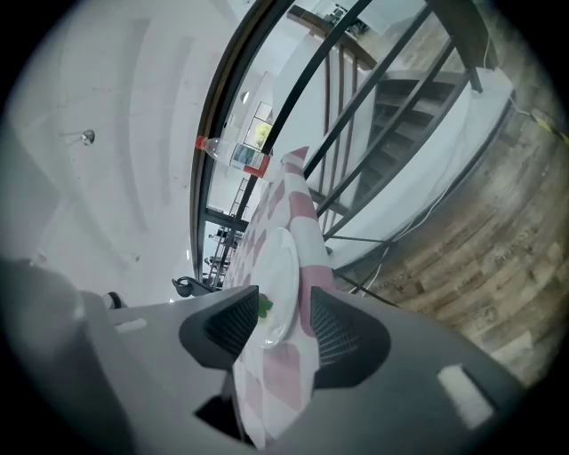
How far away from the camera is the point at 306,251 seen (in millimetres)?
157

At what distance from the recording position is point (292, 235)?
0.600ft

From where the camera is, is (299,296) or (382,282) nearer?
(299,296)

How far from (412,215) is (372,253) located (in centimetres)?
33.5

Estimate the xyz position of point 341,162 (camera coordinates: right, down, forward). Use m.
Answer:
(0.863, -0.953, 1.891)

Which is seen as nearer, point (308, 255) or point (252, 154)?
point (308, 255)

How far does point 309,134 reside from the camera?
5.477 ft

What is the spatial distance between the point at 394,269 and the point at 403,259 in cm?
8.1

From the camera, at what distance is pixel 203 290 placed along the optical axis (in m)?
0.994

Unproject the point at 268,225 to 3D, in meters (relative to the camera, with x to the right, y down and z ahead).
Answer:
(-0.038, 0.003, 0.300)

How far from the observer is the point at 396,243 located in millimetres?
675

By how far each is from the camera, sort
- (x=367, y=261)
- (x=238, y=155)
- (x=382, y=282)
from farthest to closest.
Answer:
(x=367, y=261) > (x=382, y=282) > (x=238, y=155)

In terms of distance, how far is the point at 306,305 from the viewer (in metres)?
0.127

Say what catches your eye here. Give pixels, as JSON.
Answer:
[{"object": "plate", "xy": [284, 267]}]

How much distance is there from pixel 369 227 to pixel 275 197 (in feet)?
2.397

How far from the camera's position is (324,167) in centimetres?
198.8

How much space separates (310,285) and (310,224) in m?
0.087

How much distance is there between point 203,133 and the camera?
1.202 feet
